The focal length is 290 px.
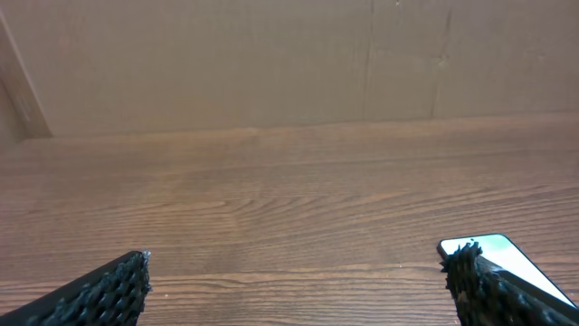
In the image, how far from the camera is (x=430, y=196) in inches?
15.32

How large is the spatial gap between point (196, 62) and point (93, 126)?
0.263 m

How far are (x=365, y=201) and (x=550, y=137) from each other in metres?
0.401

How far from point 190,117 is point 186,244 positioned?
33.7 cm

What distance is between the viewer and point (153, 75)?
1.842 feet

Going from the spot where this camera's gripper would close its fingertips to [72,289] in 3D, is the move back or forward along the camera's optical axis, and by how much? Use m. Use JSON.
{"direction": "back", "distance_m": 0.026}

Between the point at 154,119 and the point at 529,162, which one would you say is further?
the point at 154,119

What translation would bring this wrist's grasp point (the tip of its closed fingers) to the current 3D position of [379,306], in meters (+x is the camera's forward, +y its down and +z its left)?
(0.164, 0.092, -0.080)

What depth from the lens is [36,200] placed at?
0.428 metres

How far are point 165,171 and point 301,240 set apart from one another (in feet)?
0.901

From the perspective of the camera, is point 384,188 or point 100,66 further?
point 100,66

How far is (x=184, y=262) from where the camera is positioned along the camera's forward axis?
31.4 centimetres

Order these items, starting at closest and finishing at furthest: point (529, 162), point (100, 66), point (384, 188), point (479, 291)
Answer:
point (479, 291) → point (384, 188) → point (529, 162) → point (100, 66)

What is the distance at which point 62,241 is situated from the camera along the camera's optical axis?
13.76 inches

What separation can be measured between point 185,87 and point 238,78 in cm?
10.5

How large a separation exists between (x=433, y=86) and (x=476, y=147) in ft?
0.515

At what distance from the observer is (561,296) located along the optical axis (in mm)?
253

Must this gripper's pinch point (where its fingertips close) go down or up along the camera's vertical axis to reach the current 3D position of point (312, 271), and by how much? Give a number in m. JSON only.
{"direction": "down", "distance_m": 0.074}

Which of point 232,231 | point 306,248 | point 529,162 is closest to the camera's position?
point 306,248

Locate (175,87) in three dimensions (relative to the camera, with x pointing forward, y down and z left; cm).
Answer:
(57.3, -15.0, 22.6)

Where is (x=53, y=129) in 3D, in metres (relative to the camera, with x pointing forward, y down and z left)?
(0.607, -0.074, 0.495)

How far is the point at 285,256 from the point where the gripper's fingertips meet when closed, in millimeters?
227

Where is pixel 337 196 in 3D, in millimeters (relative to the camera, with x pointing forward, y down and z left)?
(399, 44, -64)

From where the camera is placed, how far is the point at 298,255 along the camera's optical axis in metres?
0.313

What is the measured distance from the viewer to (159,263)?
31.4 centimetres

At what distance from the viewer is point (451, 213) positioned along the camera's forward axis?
0.361 metres

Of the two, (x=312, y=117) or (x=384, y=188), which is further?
(x=312, y=117)
